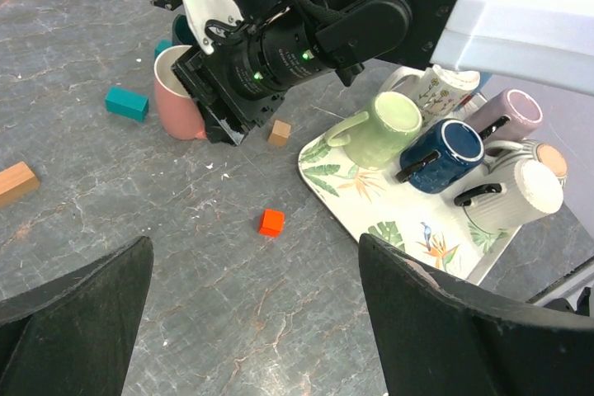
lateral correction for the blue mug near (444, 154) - right
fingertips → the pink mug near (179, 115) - 320 millimeters
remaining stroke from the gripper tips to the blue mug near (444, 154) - 277 millimeters
